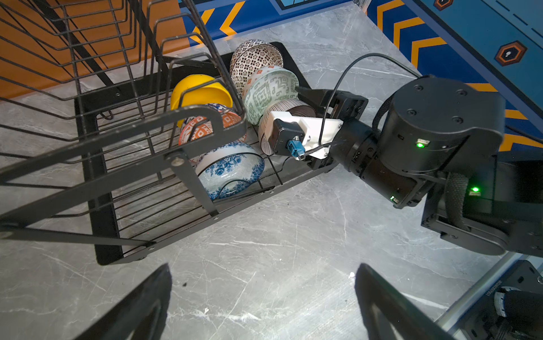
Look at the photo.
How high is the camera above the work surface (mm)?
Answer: 361 mm
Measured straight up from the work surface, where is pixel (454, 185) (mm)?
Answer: 214 mm
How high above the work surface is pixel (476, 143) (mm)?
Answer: 250 mm
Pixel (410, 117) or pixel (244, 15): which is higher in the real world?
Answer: pixel (410, 117)
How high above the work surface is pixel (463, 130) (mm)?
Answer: 259 mm
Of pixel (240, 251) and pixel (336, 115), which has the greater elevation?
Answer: pixel (336, 115)
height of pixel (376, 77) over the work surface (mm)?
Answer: 0 mm
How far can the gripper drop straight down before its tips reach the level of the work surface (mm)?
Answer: 255 mm
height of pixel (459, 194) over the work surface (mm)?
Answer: 213 mm
